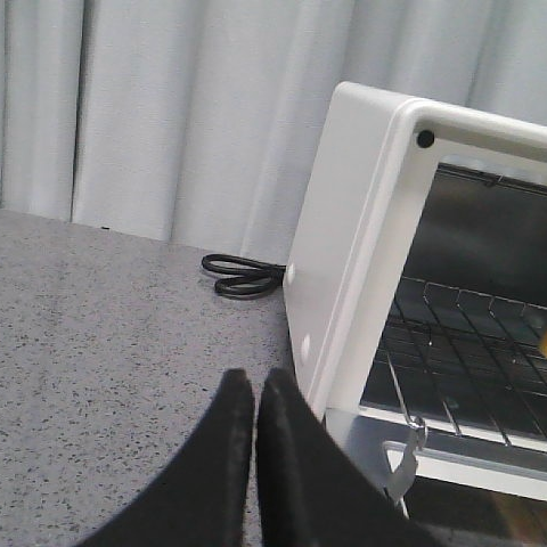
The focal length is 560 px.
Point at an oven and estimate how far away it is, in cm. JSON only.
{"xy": [459, 230], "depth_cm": 49.2}
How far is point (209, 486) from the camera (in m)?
0.071
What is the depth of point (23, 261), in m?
0.488
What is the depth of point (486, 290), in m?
0.501
